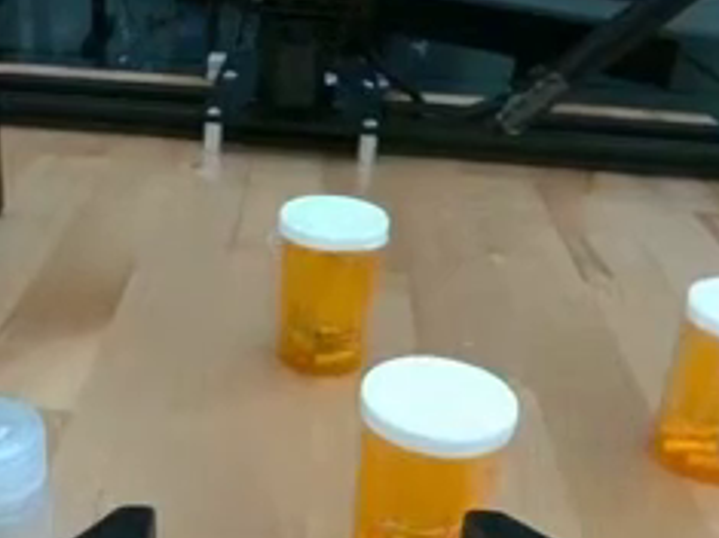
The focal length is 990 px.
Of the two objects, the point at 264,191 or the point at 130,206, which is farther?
the point at 264,191

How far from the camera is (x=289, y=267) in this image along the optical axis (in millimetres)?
417

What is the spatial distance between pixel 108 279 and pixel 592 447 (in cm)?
24.5

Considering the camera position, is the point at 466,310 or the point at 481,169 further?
the point at 481,169

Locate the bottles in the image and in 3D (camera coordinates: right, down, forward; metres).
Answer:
(429,478), at (0.019, 0.060, 0.282)

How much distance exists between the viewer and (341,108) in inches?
28.63

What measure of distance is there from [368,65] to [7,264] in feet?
1.181

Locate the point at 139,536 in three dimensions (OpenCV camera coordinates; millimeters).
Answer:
(-21, 26, 92)

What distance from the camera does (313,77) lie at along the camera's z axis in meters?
0.702

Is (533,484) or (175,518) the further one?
(533,484)

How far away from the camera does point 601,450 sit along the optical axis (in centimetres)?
40.2

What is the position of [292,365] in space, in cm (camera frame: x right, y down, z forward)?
(-3.0, 4.2, 43.4)

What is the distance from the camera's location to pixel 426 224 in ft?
2.012

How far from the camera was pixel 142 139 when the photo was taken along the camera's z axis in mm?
711

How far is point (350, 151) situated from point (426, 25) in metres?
0.377

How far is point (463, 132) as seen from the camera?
73.4cm

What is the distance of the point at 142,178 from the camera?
637mm

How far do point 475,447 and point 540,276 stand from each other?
29.0 cm
